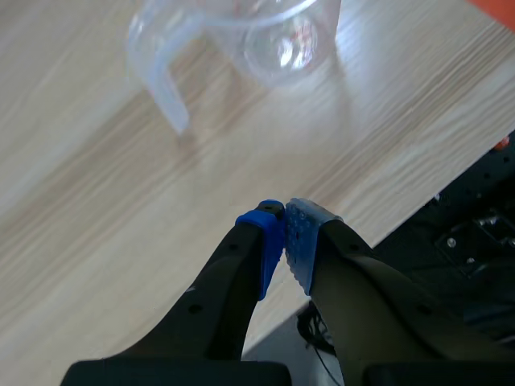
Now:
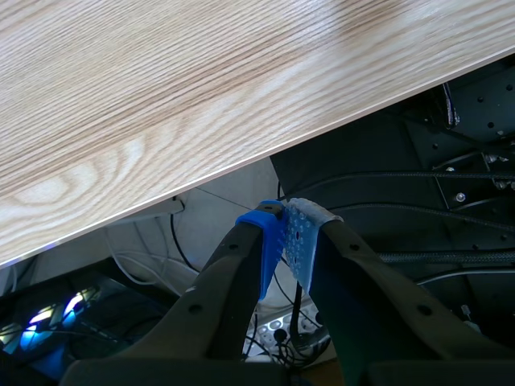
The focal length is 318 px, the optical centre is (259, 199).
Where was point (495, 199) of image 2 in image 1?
[503, 255]
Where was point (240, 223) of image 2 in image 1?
on the gripper
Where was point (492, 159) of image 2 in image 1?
[482, 222]
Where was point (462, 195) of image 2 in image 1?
[471, 259]
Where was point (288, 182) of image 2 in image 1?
hidden
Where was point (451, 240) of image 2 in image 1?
[483, 303]
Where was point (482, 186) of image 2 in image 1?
[486, 246]
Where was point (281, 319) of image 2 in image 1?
out of view
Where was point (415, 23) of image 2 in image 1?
[367, 189]
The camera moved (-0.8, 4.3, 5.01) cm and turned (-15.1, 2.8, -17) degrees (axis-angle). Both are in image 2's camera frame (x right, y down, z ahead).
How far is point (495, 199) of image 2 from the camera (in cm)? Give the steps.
Match in image 1: (503, 255)
Lens distortion: small
With the camera's turn undone = (503, 255) rotated by (15.1, -2.8, 17) degrees = (458, 233)
Disparity in x = 458 - 495 = -37 px
Pixels from centre = 458 - 259 = 199 px
Depth = (focal length · move right - pixels from centre · move ahead) / disparity = (318 · (-0.8) - 199 · 5.01) / (-37) = (-254.4 - 996.99) / (-37) = -1251.39 / (-37) = 33.8 cm
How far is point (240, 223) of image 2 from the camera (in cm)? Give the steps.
Match in image 1: it moves with the camera, so can't triangulate
Depth by eye ≈ 10.5 cm
